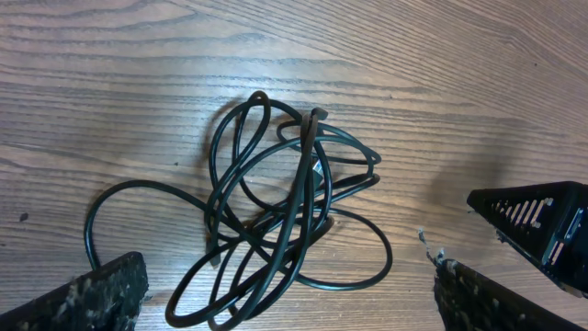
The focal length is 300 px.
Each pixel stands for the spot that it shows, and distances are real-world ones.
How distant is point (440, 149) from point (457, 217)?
0.091 metres

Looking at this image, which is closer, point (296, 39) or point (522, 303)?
point (522, 303)

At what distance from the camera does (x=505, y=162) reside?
0.380m

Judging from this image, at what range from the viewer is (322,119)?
274 mm

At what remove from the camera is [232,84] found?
0.800 feet

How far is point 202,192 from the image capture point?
0.808 feet

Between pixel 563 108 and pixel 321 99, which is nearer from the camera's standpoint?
pixel 321 99

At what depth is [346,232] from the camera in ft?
0.996

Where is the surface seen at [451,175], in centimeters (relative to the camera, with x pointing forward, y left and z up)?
(34.7, -18.3, -1.0)

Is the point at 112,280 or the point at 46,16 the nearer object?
the point at 112,280

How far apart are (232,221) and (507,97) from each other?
361mm

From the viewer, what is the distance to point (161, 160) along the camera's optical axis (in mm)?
232

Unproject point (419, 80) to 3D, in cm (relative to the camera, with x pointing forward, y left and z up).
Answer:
(31.3, -13.1, 9.0)

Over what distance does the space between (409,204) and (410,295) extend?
111mm

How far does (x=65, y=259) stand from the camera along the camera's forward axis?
21.6 centimetres

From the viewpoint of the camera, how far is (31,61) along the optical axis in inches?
7.68

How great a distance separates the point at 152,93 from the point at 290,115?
0.111 metres

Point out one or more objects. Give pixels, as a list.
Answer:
- cables (275, 216)
